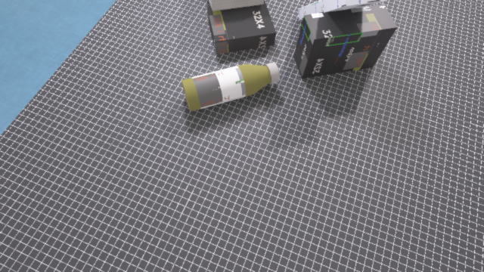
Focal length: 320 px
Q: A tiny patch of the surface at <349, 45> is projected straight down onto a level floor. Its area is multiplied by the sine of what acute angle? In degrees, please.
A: 0°
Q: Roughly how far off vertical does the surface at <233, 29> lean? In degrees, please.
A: 90°
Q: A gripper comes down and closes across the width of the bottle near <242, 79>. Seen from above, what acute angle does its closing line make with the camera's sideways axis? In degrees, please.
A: 67°
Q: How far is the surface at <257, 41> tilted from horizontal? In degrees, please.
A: 90°
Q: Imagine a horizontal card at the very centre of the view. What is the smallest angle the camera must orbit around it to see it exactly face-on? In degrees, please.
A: 27°
